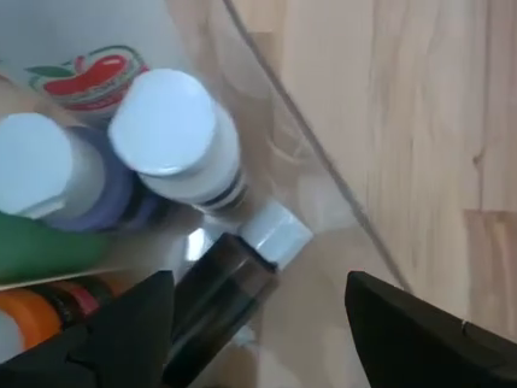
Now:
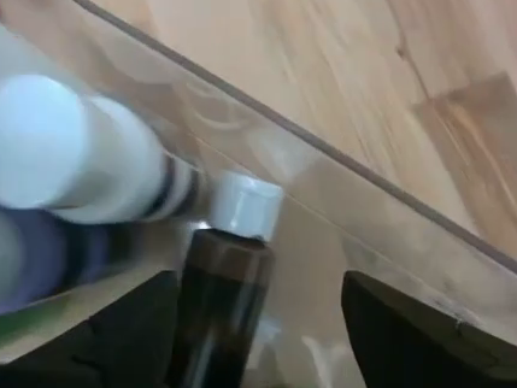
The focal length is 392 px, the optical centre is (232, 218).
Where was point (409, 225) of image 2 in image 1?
hidden
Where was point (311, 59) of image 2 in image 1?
[400, 132]
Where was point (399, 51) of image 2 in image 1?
[475, 159]
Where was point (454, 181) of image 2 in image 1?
[471, 285]
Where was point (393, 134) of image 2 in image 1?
[439, 224]
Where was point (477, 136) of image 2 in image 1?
[506, 257]
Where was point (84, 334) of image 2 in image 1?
on the gripper
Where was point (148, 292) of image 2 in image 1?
on the gripper
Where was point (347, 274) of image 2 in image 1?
on the gripper
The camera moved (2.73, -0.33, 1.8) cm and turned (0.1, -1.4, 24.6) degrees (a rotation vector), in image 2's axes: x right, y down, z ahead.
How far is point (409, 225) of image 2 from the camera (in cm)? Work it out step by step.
Match in image 1: hidden, so can't triangulate
Depth: about 16.5 cm
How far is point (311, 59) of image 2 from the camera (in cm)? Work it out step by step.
Match in image 1: (400, 132)
Lens distortion: small
With the camera's turn undone = (400, 132) rotated by (-0.1, 1.4, -24.6) degrees = (359, 67)
Shift in x = 359 - 311 = 48 px
Pixels from centre = 359 - 232 = 127 px
Depth = (focal length * move right - pixels from centre * move ahead) / shift = (392 * 2.73 - 127 * 1.8) / 48 = (1070.16 - 228.6) / 48 = 841.56 / 48 = 17.5 cm
